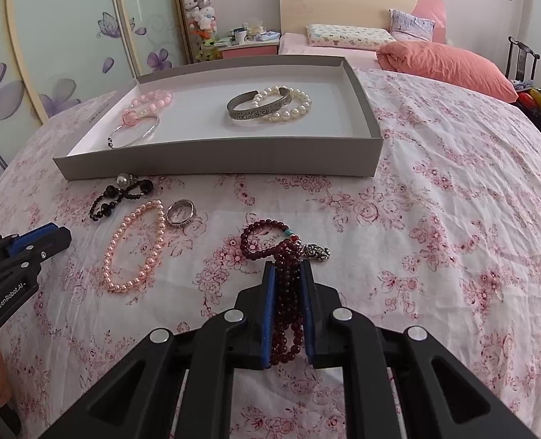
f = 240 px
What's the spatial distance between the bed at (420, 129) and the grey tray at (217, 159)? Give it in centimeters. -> 19.8
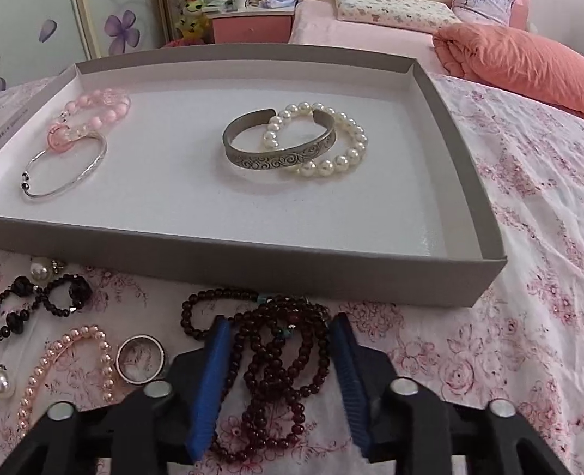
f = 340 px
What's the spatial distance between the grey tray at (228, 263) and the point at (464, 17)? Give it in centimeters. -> 200.4
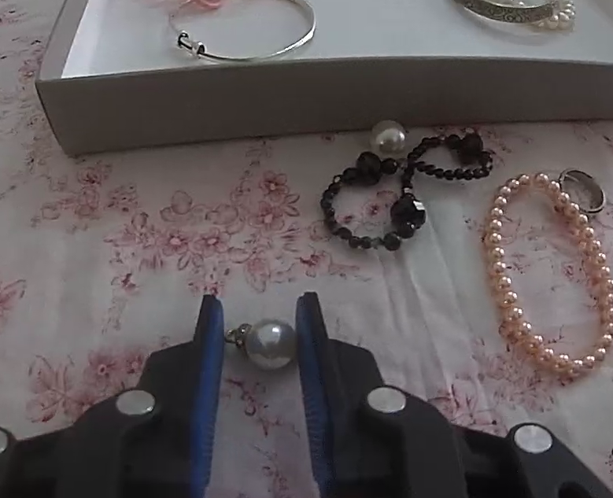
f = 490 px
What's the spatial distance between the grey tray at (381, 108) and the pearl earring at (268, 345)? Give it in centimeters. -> 9.0
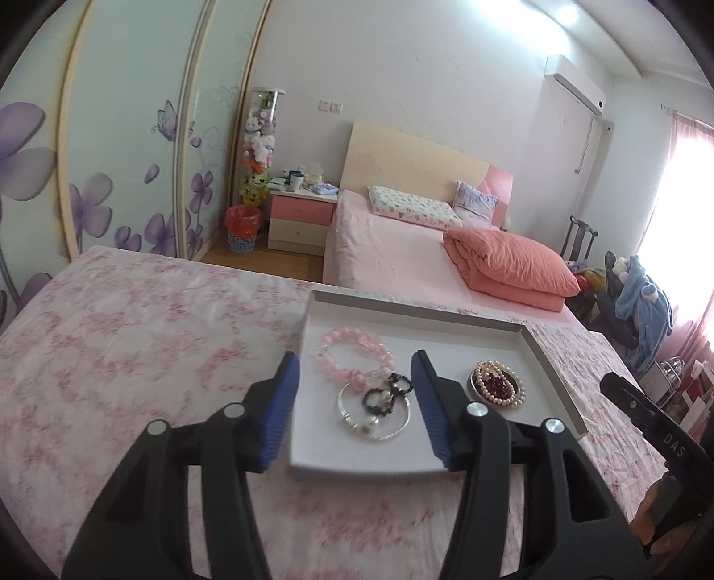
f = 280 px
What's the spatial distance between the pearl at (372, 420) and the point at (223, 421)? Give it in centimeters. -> 18.2
